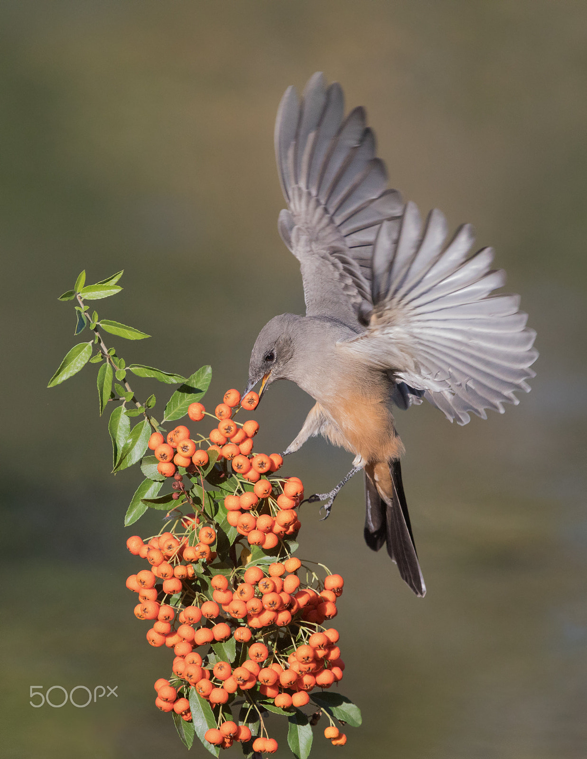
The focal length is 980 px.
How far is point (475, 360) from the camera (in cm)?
55.0
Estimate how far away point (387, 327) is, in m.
0.553
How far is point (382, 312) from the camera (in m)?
0.546
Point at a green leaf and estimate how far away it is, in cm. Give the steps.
Pixel: (202, 719)
Edge pixels: (193, 688), (215, 756)
Span in pixels = √((215 - 193)² + (756 - 688)²) = 71 px
Real span ≈ 3.4 cm
Depth = focal length · real span / span in pixels = 980 · 3.4 / 71 = 46.9 cm
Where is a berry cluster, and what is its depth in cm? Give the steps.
Pixel: (235, 587)
Edge pixels: (202, 405), (260, 751)
Span in pixels = √((260 - 202)² + (751 - 405)²) = 351 px
Real span ≈ 16.5 cm
Depth = focal length · real span / span in pixels = 980 · 16.5 / 351 = 46.1 cm
